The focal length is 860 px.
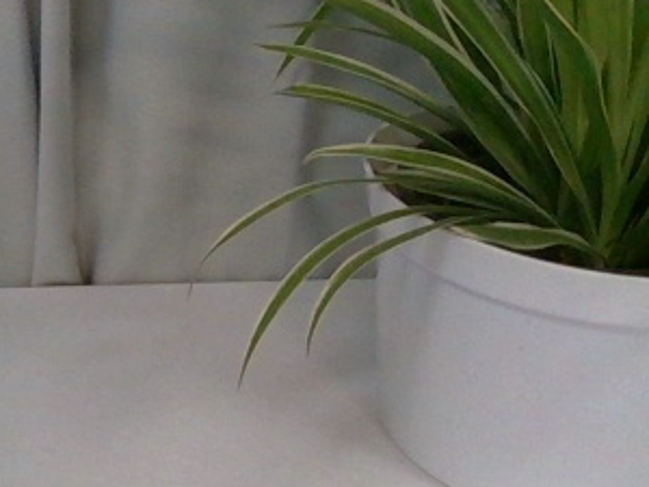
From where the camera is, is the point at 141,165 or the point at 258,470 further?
the point at 141,165

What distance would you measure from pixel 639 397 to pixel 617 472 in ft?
0.153

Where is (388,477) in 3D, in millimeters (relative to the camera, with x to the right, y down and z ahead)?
(30, 110, 404)

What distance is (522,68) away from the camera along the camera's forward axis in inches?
13.32

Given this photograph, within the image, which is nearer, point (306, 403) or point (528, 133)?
point (528, 133)

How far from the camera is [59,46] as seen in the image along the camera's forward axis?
0.436m

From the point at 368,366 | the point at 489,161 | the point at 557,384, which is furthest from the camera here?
the point at 368,366

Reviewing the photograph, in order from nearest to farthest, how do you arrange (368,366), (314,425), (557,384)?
(557,384), (314,425), (368,366)

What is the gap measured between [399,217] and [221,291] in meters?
0.240

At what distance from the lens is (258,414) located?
0.437 m

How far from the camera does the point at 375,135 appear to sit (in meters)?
0.405

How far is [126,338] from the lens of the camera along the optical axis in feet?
1.616

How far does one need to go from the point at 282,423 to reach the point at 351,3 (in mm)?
217

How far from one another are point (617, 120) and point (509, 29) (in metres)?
0.054

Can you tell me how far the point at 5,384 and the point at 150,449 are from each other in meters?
0.097

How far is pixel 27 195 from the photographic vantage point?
0.493 meters

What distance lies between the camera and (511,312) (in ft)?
1.089

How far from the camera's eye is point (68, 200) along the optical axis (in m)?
0.498

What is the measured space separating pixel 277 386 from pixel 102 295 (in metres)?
0.144

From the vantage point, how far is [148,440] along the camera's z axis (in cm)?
41.1

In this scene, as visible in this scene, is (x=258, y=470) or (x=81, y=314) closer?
(x=258, y=470)

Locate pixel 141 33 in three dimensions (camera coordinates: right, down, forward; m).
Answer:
(-0.098, -0.112, 0.461)

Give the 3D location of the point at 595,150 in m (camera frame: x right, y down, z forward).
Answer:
(0.101, -0.034, 0.345)
